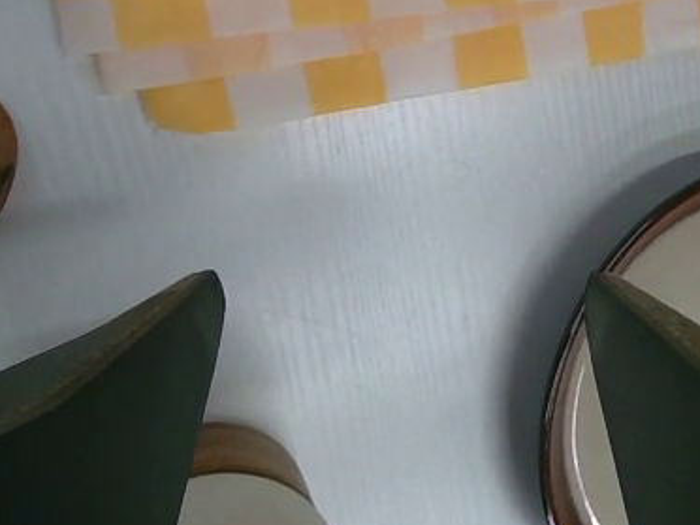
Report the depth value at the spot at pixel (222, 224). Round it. 24 centimeters
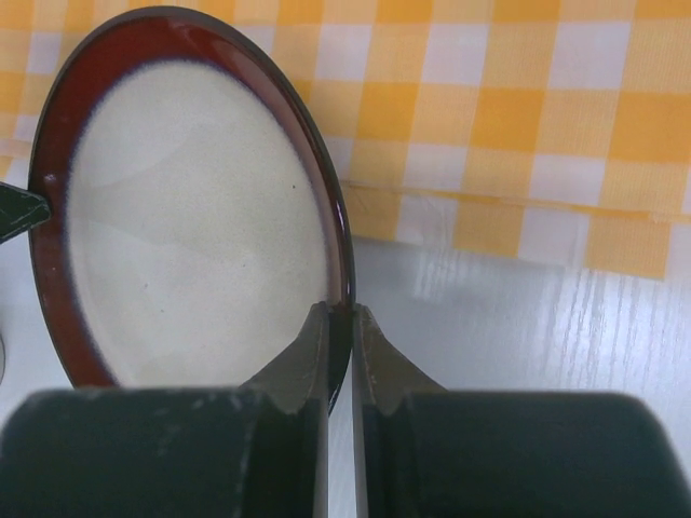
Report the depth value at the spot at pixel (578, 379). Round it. 16 centimeters
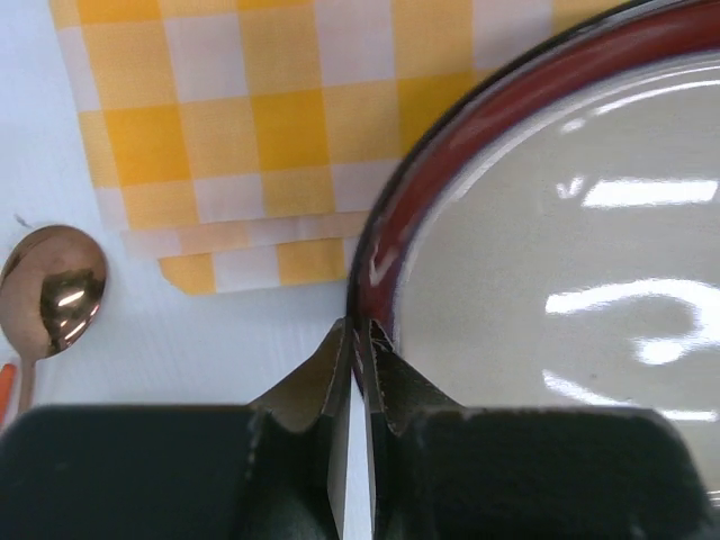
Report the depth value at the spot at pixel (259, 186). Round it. 16 centimeters
